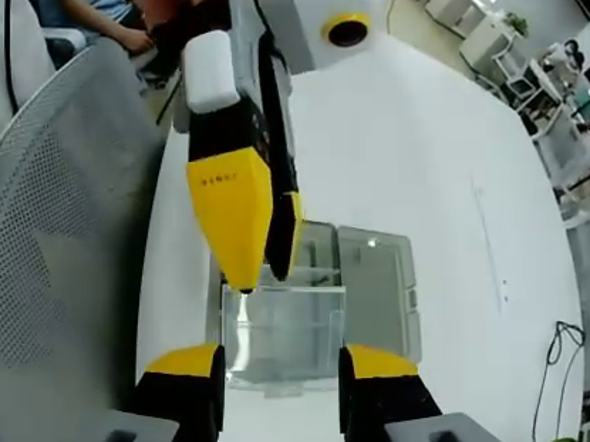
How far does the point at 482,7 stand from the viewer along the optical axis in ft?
9.147

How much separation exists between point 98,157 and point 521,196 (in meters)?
0.879

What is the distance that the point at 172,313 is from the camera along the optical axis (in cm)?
26.8

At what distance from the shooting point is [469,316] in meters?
0.404

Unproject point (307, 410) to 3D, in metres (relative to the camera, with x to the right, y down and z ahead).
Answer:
(0.015, 0.200, 0.274)

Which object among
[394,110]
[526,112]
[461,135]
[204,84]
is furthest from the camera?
[526,112]

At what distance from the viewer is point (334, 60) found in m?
0.160

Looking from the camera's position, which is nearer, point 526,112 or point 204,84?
point 204,84

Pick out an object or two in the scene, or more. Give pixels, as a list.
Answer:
- clear divider (282, 336)

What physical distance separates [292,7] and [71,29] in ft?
3.104

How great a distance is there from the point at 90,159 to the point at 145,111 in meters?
0.100

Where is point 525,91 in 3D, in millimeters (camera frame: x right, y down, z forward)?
(2631, -1433, 2425)

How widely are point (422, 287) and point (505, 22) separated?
441.0 centimetres

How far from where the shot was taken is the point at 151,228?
0.954ft

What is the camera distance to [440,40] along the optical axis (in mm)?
3019

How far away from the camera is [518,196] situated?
624 mm

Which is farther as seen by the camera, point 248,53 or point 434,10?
point 434,10

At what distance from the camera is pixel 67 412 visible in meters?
0.148
